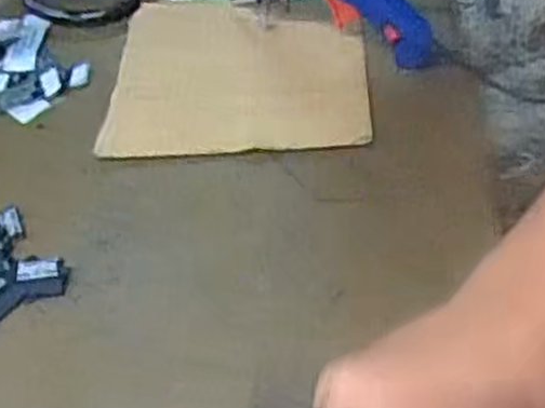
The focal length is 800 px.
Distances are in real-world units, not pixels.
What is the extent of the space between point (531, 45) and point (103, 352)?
0.379 metres

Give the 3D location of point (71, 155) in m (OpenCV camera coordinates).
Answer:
(-0.113, -0.028, 0.479)

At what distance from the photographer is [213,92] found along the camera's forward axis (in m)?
0.496

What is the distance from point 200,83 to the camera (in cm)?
50.4

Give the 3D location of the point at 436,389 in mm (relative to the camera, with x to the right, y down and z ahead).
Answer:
(48, 54, 231)

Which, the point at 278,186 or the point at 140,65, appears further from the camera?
the point at 140,65

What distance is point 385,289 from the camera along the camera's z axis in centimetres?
37.9

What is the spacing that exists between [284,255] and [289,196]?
0.042m

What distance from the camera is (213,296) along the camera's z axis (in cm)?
39.4

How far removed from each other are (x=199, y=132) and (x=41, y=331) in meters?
0.146

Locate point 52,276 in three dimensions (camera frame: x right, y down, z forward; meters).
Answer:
(-0.104, 0.035, 0.403)

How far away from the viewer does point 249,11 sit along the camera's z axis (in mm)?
561

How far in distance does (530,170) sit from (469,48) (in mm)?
118

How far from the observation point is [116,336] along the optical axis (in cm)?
38.2

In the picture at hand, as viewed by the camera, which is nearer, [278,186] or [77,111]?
[278,186]

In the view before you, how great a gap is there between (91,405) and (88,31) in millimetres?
290

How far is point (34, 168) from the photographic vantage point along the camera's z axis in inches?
18.62

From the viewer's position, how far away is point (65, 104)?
0.514m

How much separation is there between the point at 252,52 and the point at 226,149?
9.3 cm

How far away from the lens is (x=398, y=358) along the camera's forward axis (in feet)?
0.799
